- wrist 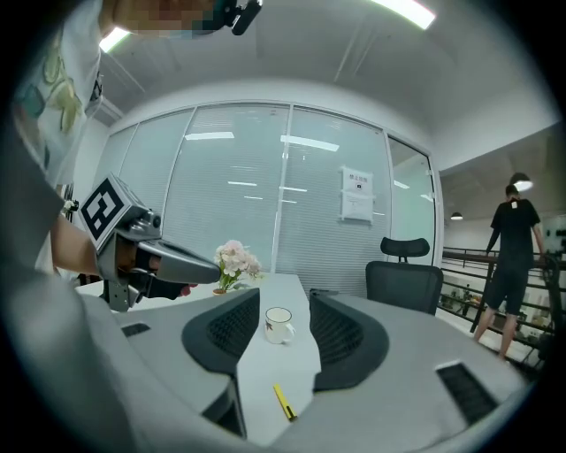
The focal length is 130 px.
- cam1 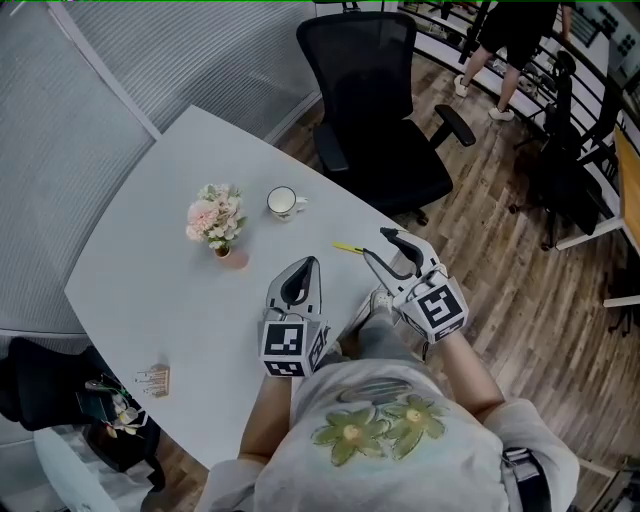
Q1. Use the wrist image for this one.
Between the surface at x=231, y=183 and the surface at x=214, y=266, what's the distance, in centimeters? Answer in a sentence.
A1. The 3D distance between the surface at x=231, y=183 and the surface at x=214, y=266 comes to 107.7 centimeters.

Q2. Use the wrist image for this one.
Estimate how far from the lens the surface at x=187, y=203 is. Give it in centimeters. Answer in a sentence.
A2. From where the picture was taken, the surface at x=187, y=203 is about 106.1 centimeters away.

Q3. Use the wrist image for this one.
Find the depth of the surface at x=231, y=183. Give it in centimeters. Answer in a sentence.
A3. The camera is separated from the surface at x=231, y=183 by 108.3 centimeters.

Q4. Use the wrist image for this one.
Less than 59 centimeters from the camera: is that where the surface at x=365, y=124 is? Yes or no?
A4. no

